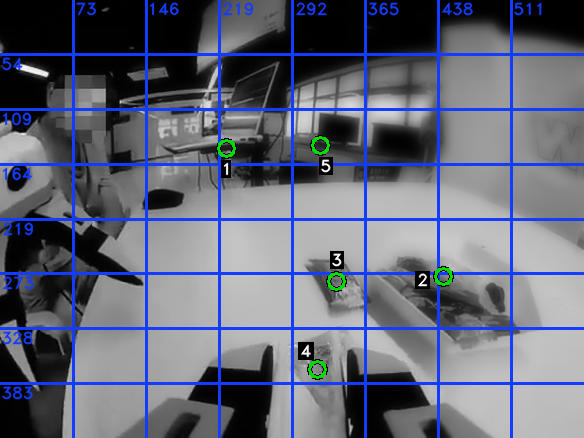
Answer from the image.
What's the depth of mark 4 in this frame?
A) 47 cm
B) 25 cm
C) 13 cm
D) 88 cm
C
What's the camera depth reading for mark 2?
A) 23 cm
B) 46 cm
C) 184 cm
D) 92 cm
A
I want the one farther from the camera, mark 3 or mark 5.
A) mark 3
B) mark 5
B
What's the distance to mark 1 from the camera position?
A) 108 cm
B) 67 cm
B
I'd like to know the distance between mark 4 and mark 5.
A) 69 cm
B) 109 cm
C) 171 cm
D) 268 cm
D
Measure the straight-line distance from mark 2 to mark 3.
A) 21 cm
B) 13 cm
B
